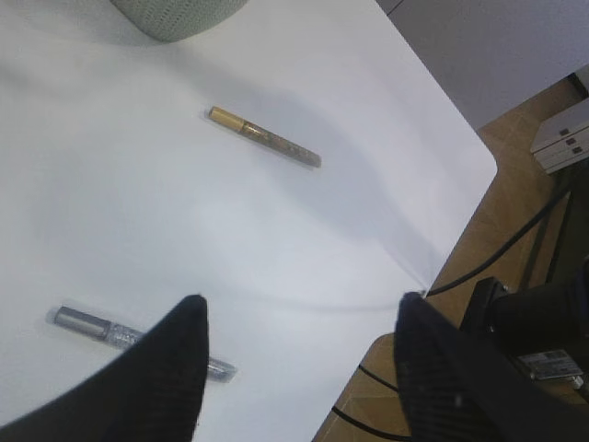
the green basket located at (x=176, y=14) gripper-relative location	11 cm to the left, then 9 cm up, then 32 cm forward
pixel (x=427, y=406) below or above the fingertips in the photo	below
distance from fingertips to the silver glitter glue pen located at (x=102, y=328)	22 cm
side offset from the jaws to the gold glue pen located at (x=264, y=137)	3 cm to the left
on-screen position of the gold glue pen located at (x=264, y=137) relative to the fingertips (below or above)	above
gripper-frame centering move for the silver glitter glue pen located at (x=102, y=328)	13 cm to the left, then 11 cm down
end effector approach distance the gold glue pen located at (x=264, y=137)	33 cm
